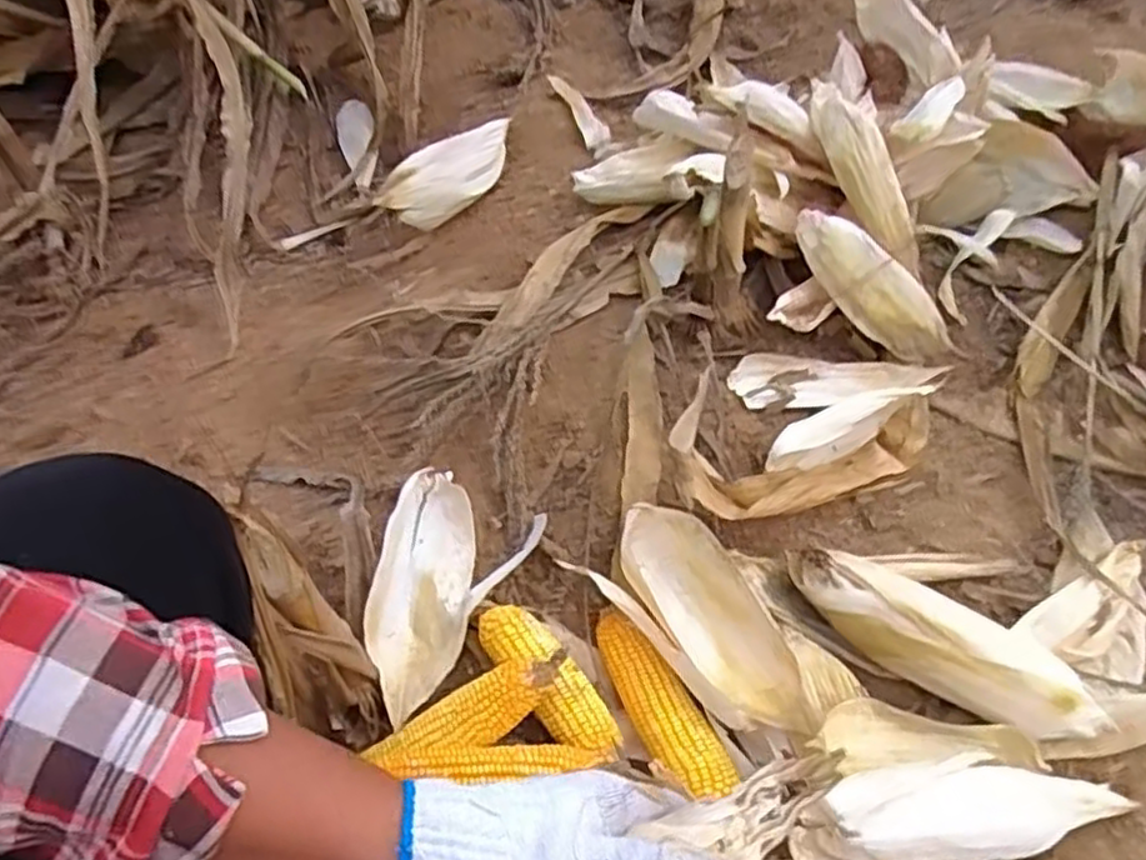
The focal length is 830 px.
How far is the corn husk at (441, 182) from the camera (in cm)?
102.4
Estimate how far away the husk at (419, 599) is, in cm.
72.4
